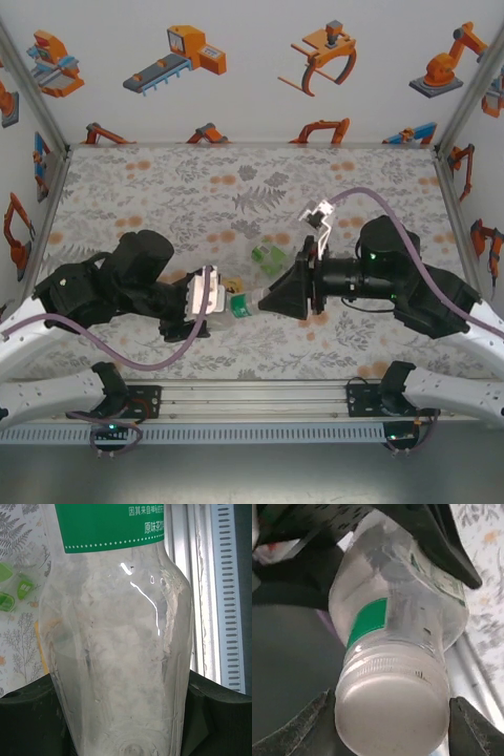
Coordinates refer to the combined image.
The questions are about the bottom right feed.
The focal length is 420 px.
**Is point (258, 751) farther from the camera than the whitish bottle cap near (391, 725)? True or false?**
false

**What's the front-to-back distance from point (254, 598) to point (306, 644), relative to the camera? Give it in inches. Tell me briefly.**
Something like 20.1 inches.

**Who is nearer to the camera, point (350, 657) or point (394, 547)? Tell me briefly.**
Point (350, 657) is in front.

**Which sits closer to the camera, point (259, 520) or point (426, 655), in this frame? Tell me briefly.**
Point (426, 655) is nearer.

**In three-dimensional space, how far apart are the whitish bottle cap near (391, 725) and point (426, 655)? Give it in inches. Tell me briefly.**
My estimate is 1.1 inches.

**From point (350, 657), how far is point (259, 520)? Give it in inches. Tell me briefly.**
approx 3.3 inches

